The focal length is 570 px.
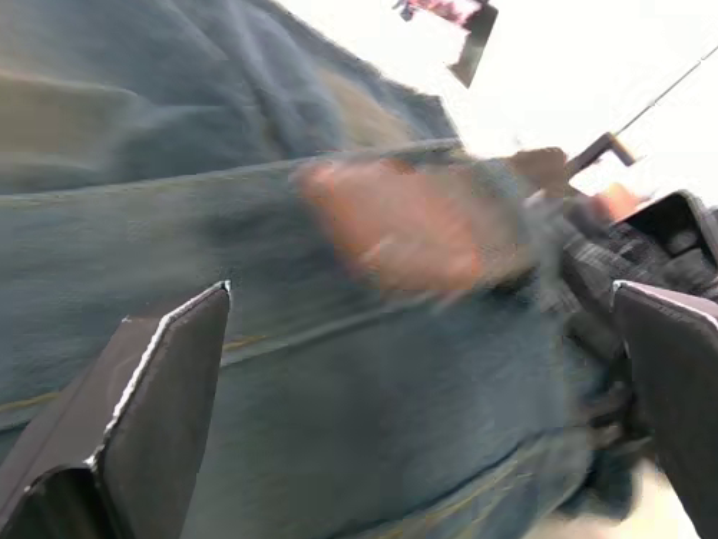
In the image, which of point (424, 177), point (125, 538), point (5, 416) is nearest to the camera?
point (125, 538)

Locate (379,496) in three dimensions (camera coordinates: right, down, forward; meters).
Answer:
(0.005, 0.058, 0.145)

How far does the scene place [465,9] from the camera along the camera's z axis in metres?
1.053

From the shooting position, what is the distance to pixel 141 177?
0.640ft

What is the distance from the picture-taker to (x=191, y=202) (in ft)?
0.598

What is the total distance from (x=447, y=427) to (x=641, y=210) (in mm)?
135

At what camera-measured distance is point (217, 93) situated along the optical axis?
0.257 meters

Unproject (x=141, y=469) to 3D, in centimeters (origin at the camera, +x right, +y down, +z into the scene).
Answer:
(-2.6, 2.4, 6.8)

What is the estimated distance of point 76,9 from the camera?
245mm

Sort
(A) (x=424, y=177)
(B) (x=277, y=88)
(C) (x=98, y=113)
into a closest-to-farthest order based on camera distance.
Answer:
(A) (x=424, y=177)
(C) (x=98, y=113)
(B) (x=277, y=88)

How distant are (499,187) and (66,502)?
0.414ft

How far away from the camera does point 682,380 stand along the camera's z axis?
80 mm

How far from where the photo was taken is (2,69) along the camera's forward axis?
7.62 inches

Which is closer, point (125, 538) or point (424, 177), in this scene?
point (125, 538)

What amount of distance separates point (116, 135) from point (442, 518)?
0.166 meters

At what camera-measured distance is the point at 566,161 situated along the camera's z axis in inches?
7.25

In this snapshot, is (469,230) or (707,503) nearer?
(707,503)

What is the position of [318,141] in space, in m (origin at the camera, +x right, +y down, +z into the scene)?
(-0.020, -0.064, 0.286)

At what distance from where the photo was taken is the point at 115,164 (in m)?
0.192

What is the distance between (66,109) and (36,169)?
0.038 metres

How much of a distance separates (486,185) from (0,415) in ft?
0.407

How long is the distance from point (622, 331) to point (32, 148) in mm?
173

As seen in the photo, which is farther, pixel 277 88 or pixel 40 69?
pixel 277 88
